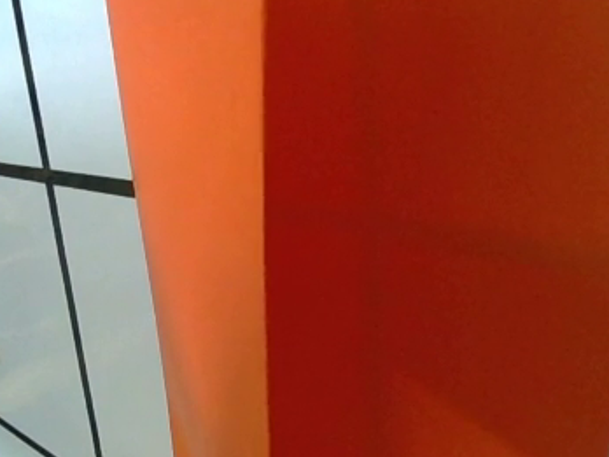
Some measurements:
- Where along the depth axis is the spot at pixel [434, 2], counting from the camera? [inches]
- ~3.7 in
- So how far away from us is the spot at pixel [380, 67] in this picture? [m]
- ~0.099 m
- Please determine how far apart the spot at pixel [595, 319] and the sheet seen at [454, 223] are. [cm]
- ~2.2 cm
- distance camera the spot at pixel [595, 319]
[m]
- ~0.090 m
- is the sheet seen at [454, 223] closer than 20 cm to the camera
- yep
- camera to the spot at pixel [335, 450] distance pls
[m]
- ~0.124 m
